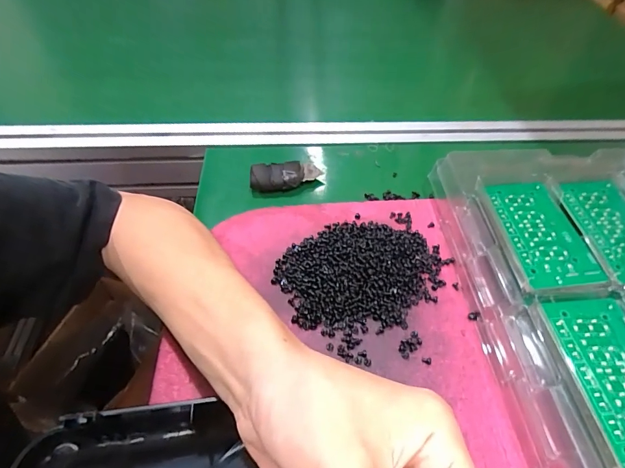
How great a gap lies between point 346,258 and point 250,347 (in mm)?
149

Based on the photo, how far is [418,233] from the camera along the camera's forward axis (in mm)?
341

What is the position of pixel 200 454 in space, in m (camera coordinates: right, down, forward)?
(-0.064, 0.128, 0.224)

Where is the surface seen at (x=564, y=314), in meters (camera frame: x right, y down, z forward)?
(0.174, 0.056, 0.253)

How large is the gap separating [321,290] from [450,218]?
0.145 metres

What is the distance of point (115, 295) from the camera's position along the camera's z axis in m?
0.990

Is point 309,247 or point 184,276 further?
point 309,247

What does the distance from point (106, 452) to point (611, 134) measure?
602mm

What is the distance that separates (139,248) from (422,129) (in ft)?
1.142

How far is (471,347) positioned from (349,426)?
0.571 feet

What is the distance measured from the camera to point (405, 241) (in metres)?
0.329

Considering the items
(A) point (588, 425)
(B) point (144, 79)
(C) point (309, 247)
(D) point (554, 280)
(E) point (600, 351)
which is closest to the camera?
(A) point (588, 425)

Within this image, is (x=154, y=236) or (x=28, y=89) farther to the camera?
(x=28, y=89)

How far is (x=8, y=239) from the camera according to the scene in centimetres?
24.3

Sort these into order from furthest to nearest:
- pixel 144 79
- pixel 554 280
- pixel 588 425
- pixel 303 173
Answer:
1. pixel 144 79
2. pixel 303 173
3. pixel 554 280
4. pixel 588 425

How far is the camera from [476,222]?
30.6 cm

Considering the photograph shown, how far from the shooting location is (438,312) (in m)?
0.296

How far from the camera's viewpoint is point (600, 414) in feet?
0.693

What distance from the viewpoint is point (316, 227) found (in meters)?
0.344

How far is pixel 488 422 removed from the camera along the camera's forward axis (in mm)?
246

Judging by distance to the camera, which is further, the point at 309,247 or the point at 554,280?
the point at 309,247

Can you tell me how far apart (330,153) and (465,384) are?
0.895 ft

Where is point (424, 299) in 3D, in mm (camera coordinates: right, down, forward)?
(91, 53, 302)
